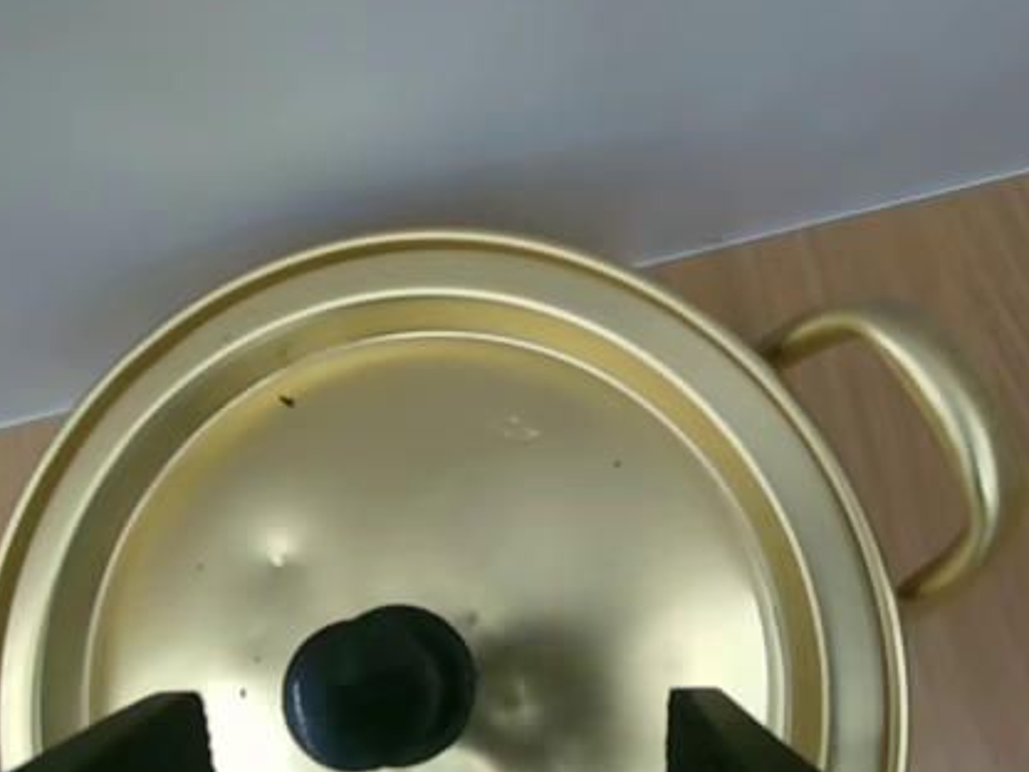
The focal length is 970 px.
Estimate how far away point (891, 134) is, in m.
0.207
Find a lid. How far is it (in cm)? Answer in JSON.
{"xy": [476, 637], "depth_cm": 17.1}
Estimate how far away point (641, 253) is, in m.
0.245
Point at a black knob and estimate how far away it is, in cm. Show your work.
Position in the image: (384, 689)
Endpoints: (282, 709), (476, 670)
Apparent size = sqrt((476 - 282)^2 + (709 - 670)^2) = 198 px
Actual size: about 3.3 cm
Distance from the camera = focal length * actual size / apparent size = 970 * 3.3 / 198 = 16.2 cm
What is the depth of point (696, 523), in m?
0.170
